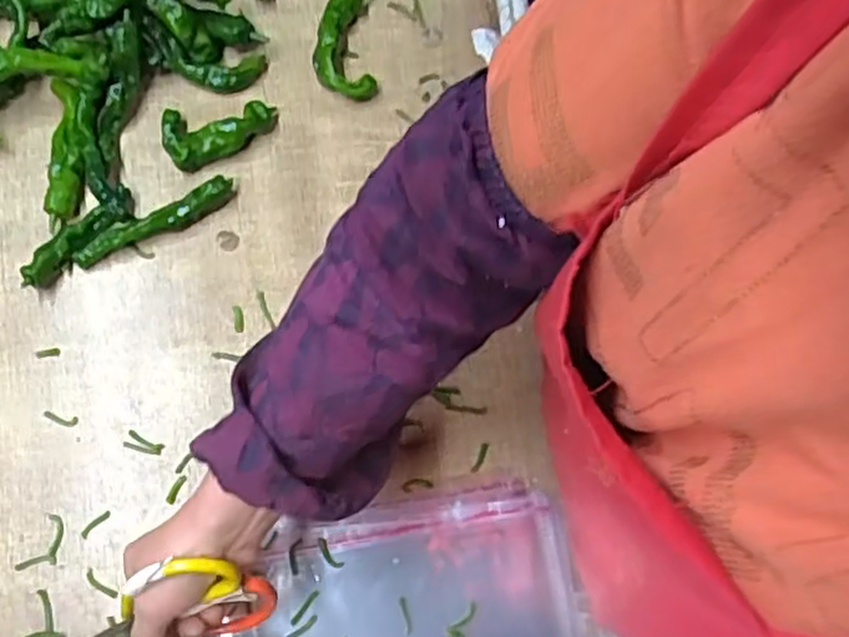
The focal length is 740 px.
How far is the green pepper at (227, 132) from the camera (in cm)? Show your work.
Opposite edges: (161, 137), (277, 125)
True size ≈ 9.4 cm
Size in the image = sqrt((277 - 161)^2 + (137 - 125)^2) = 117 px
Distance = focal length * true size / size in the image = 740 * 9.4 / 117 = 59.5 cm
